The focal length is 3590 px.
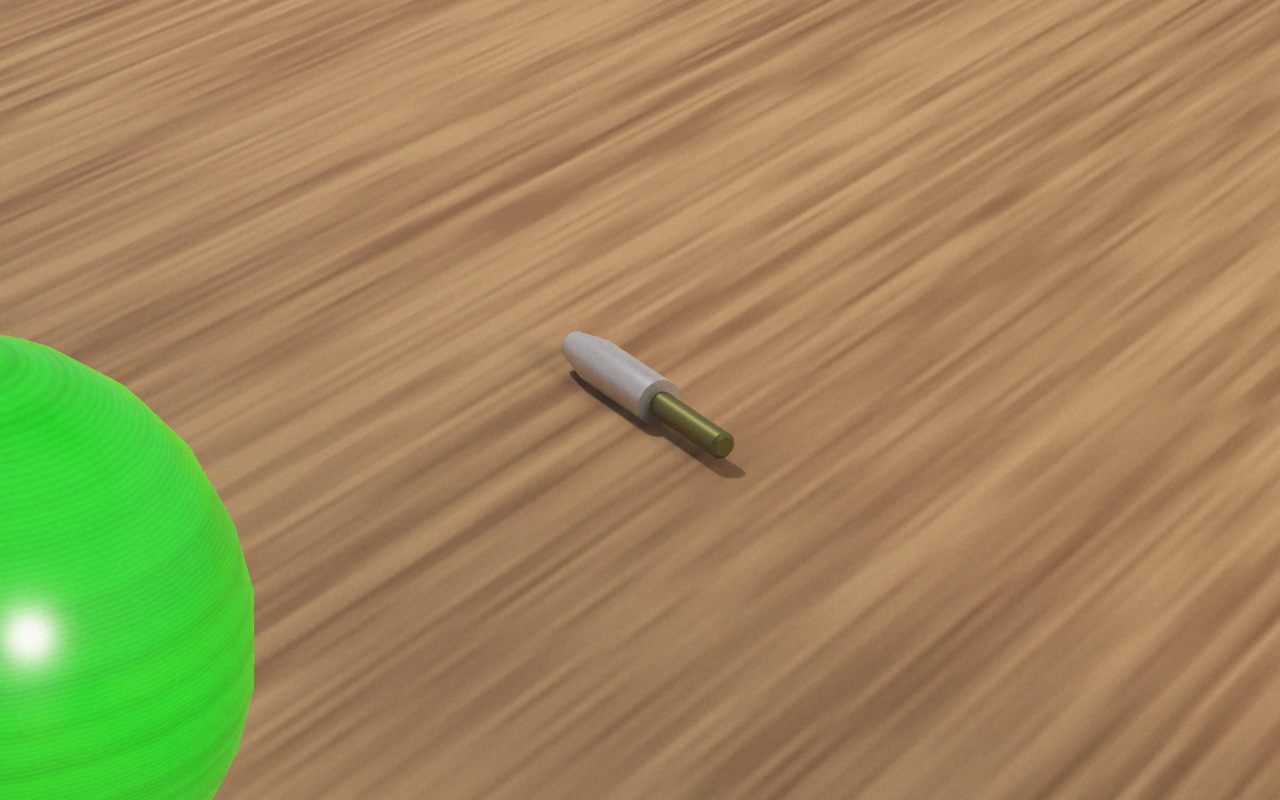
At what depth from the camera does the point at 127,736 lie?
1.175 ft

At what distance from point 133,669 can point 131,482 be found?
20 millimetres

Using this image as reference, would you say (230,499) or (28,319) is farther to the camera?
(28,319)

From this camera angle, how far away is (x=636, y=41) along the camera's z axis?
2.287 ft

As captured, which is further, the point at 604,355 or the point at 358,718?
the point at 604,355

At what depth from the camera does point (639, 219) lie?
60.5cm

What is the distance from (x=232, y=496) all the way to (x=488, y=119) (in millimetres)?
169

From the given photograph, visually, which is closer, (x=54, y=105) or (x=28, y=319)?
(x=28, y=319)

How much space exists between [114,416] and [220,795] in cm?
6.7

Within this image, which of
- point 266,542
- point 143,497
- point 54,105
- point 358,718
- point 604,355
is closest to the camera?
point 143,497

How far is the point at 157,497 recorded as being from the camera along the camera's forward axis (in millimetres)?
366

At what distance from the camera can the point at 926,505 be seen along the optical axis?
0.501 meters

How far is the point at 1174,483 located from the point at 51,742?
0.208m

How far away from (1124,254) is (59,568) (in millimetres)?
281

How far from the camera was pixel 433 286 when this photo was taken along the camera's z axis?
573 mm

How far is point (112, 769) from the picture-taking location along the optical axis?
0.358 m

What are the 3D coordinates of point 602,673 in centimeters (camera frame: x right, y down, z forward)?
(-0.5, 3.4, 45.1)

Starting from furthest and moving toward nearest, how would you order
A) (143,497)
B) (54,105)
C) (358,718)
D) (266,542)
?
(54,105), (266,542), (358,718), (143,497)

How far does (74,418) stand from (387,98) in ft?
0.989

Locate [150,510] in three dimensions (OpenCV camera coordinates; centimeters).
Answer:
(-5.0, 1.1, 36.4)

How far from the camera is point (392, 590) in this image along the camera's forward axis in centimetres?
47.1

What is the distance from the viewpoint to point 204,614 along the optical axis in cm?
36.6

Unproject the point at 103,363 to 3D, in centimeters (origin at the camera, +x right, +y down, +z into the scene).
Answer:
(-8.1, -0.5, 54.0)
